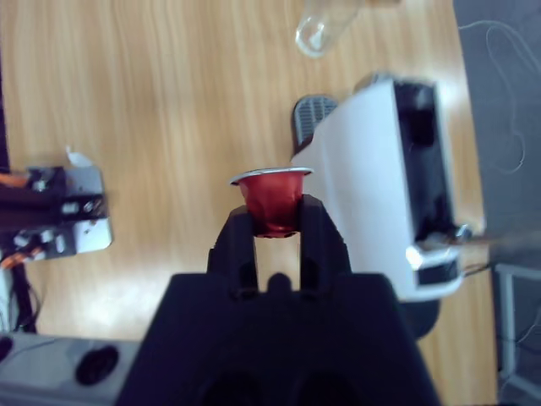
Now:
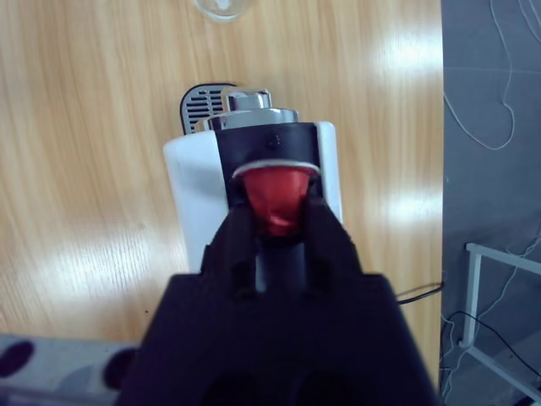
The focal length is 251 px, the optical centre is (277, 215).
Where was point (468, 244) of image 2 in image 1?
[497, 265]
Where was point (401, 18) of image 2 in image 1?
[434, 53]
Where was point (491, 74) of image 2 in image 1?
[497, 106]
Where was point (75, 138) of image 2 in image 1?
[220, 132]
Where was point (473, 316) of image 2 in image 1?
[512, 342]
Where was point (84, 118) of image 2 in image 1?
[227, 119]
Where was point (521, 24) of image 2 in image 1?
[520, 62]
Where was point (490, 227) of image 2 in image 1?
[517, 247]
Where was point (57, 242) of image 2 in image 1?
[201, 206]
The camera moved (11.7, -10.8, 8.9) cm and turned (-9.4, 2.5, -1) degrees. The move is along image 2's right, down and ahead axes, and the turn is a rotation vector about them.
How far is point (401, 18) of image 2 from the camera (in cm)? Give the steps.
Match in image 1: (434, 53)
Lens distortion: small
Corrected for the turn = (434, 53) rotated by (9.4, -2.5, 1) degrees = (442, -4)
Parallax in x = 442 − 401 = 41 px
Pixels from centre = 442 − 277 = 165 px
Depth = (focal length × move right − pixels from centre × move ahead) ÷ parallax = (251 × 11.7 − 165 × 8.9) ÷ 41 = (2936.7 − 1468.5) ÷ 41 = 1468.2 ÷ 41 = 35.8 cm
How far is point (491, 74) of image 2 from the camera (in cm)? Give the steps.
Match in image 1: (497, 106)
Lens distortion: too large to triangulate
Depth by eye ≈ 137.0 cm
